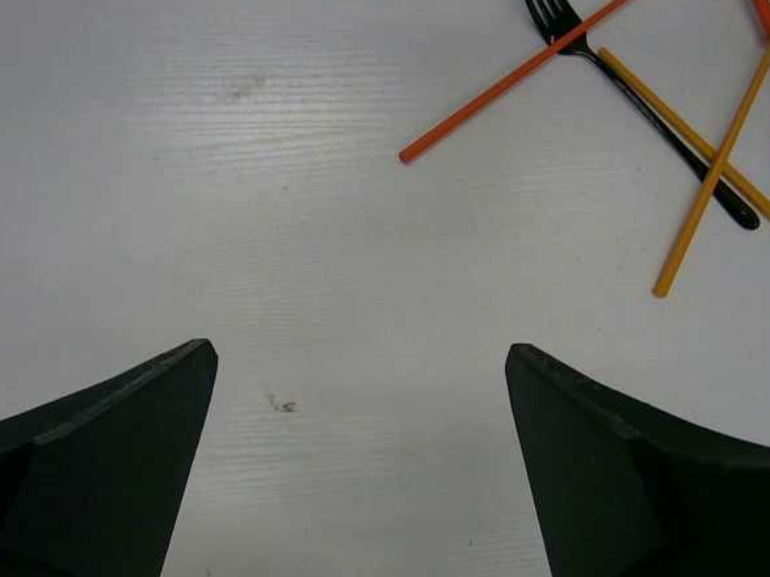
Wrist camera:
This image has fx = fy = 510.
**Seen from the camera, would moving leftward make the gripper's sideways miss of the red-orange stick near (529, 68) worse? Answer in JSON.**
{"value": "yes"}

**If the hand sits mid-frame, which side of it, right or left, has more room to spare because of the black fork near (639, 100)? Answer in JSON.**
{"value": "left"}

